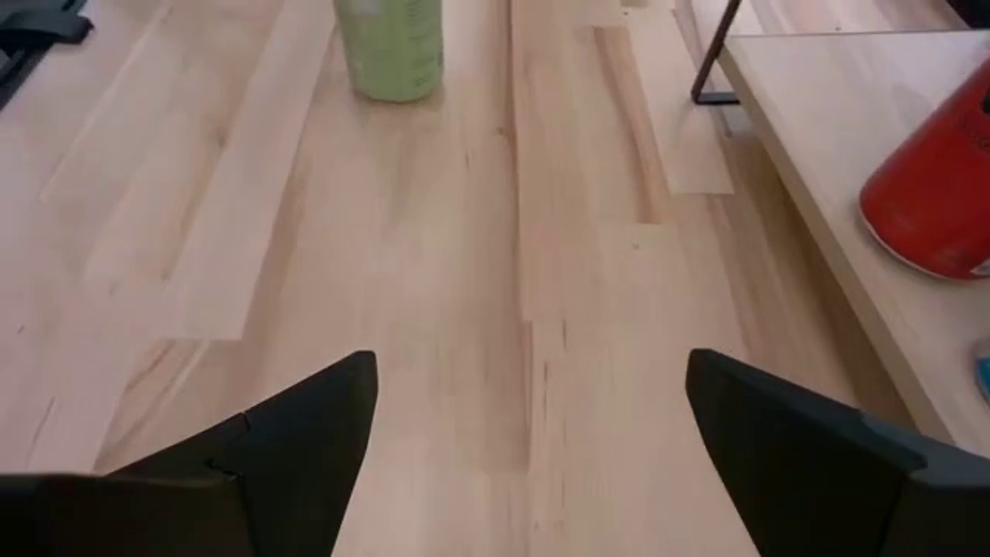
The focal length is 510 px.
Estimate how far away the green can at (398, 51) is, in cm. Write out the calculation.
Physical size: about 5.9 cm
Edges: (345, 51), (441, 51)
Size in pixels = 441 - 345 = 96 px
Distance from the camera = focal length * physical size / size in pixels = 510 * 5.9 / 96 = 31.3 cm
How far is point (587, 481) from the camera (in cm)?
21.5
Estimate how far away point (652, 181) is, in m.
0.31
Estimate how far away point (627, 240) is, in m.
0.28
